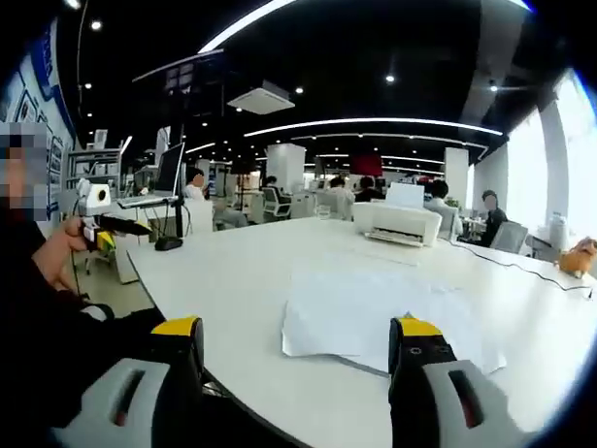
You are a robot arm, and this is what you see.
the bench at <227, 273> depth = 0.43 meters
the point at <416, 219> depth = 0.78 meters
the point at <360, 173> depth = 3.14 meters
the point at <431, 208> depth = 1.84 meters
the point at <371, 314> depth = 0.30 meters
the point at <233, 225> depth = 2.75 meters
